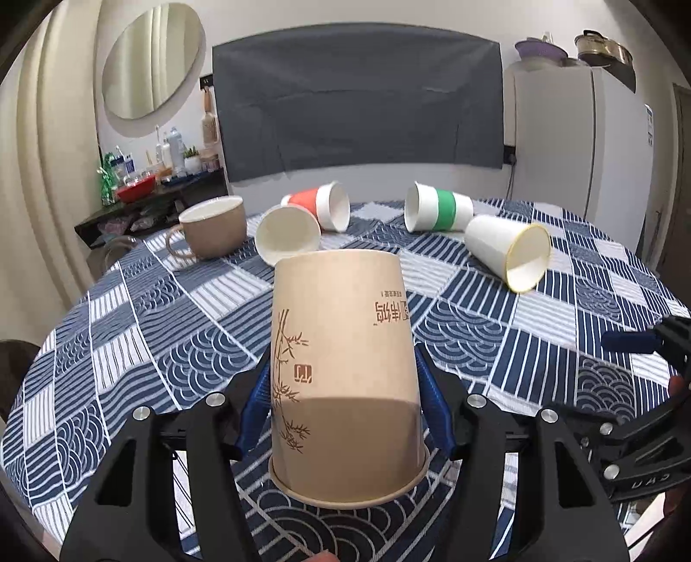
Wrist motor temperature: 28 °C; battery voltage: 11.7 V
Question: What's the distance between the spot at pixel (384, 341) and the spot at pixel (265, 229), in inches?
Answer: 9.6

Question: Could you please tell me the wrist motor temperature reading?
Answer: 28 °C

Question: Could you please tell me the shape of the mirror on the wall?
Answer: Oval

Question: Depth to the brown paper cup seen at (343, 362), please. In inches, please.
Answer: 3.1

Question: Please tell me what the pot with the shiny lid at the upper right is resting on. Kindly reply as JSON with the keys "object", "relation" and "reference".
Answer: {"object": "pot with shiny lid", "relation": "on", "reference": "white cabinet-like appliance"}

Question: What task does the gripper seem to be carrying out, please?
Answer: Gripping an upside-down paper cup

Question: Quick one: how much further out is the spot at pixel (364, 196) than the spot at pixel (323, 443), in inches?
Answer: 37.0

